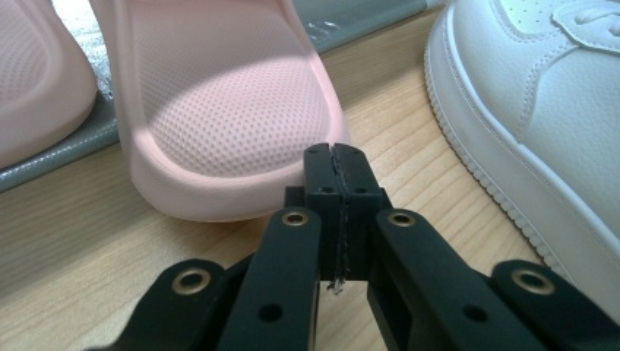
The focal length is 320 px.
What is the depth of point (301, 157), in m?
0.101
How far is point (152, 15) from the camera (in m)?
0.132
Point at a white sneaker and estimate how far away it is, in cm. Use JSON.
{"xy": [524, 54], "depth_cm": 14.9}
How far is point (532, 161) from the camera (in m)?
0.142
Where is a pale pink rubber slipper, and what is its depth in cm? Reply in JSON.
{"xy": [227, 104], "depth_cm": 9.9}
